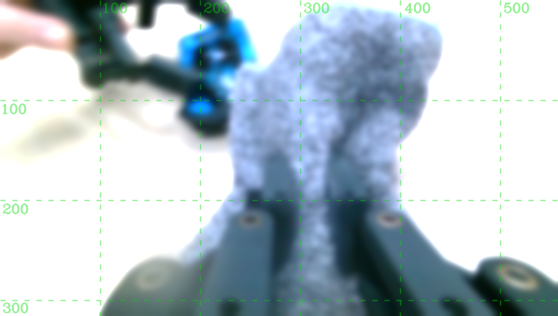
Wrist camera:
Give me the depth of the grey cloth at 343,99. 10.1 cm
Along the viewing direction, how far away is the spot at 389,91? 10.1 cm
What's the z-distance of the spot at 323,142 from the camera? 9.3 cm
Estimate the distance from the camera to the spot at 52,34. 15.7 cm
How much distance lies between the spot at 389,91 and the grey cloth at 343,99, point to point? 1.7 cm
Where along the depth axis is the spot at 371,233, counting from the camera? 6.3 cm
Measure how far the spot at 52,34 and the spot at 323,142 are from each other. 16.6 cm
